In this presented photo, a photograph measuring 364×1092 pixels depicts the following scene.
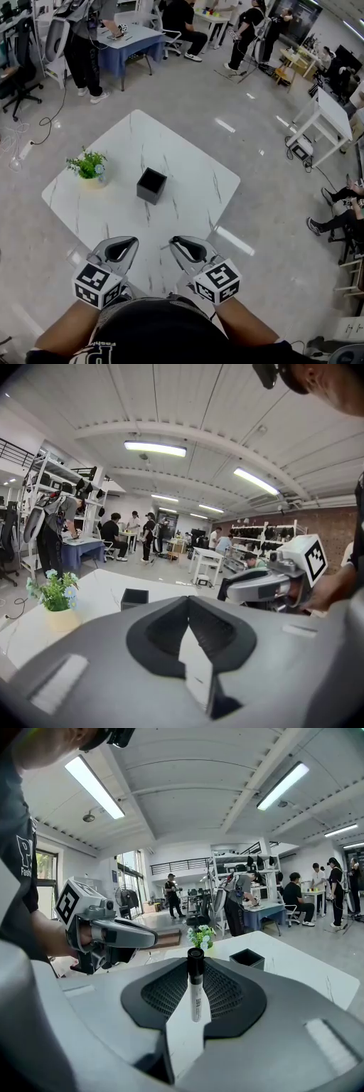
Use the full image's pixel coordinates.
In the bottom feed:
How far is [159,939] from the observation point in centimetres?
266.8

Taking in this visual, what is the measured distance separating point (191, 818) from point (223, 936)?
2901 mm

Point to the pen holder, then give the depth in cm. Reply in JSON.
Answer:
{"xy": [247, 958], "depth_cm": 33.9}

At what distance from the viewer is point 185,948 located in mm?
698

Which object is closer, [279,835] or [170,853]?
[279,835]

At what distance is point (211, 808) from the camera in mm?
1721

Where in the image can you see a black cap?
[195,965]

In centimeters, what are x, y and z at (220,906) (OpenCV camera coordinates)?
(63.8, -6.5, 172.4)

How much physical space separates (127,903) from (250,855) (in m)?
4.347

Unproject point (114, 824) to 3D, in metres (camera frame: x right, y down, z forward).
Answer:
(-1.550, -1.828, 1.789)

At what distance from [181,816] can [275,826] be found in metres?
2.957

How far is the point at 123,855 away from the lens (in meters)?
4.959

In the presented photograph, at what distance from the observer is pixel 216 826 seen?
2.429 meters

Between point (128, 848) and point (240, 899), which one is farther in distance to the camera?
point (128, 848)

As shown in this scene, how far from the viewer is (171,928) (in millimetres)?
3111

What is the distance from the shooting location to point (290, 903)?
1.748 m

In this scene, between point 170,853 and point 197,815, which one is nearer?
point 197,815

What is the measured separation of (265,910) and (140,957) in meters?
2.565

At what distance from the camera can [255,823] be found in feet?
6.867
